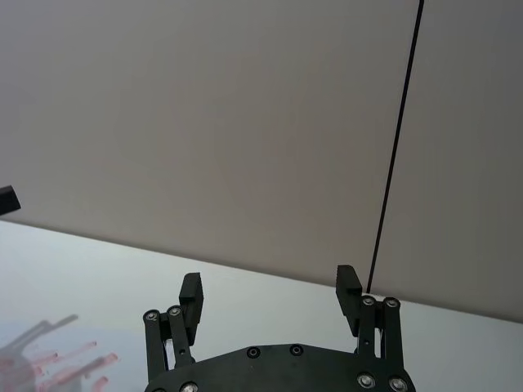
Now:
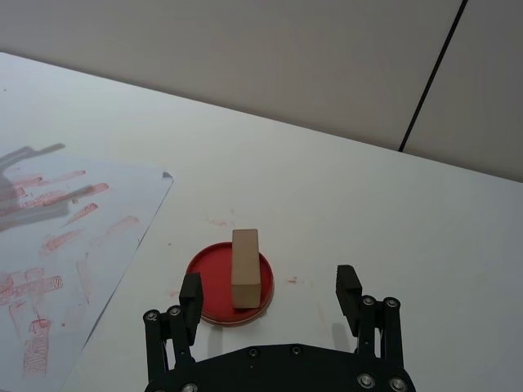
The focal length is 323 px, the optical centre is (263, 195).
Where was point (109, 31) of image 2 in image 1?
[118, 207]
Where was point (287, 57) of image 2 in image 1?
[263, 223]
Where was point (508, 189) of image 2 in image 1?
[459, 320]
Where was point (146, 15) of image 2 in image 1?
[149, 196]
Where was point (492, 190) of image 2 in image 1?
[446, 323]
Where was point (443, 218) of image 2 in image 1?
[409, 356]
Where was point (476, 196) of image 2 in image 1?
[433, 330]
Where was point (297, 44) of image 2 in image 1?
[270, 214]
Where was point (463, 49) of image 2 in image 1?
[395, 214]
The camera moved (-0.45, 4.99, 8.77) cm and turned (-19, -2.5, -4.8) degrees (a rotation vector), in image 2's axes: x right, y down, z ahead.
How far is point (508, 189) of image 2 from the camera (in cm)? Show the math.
Same point in image 1: (459, 320)
Lens distortion: small
Corrected for the turn = (459, 320) rotated by (19, 2.5, 4.8) degrees = (457, 224)
Parallax in x = 457 − 508 = -51 px
Pixels from centre = 457 − 263 = 194 px
Depth = (focal length × move right − pixels from centre × move ahead) / parallax = (323 × (-0.45) − 194 × 8.77) / (-51) = (-145.35 − 1701.38) / (-51) = -1846.73 / (-51) = 36.2 cm
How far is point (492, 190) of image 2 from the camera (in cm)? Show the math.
Same point in image 1: (446, 323)
Lens distortion: small
Corrected for the turn = (446, 323) rotated by (19, 2.5, 4.8) degrees = (443, 226)
Parallax in x = 443 − 492 = -49 px
Pixels from centre = 443 − 263 = 180 px
Depth = (focal length × move right − pixels from centre × move ahead) / parallax = (323 × (-0.45) − 180 × 8.77) / (-49) = (-145.35 − 1578.6) / (-49) = -1723.95 / (-49) = 35.2 cm
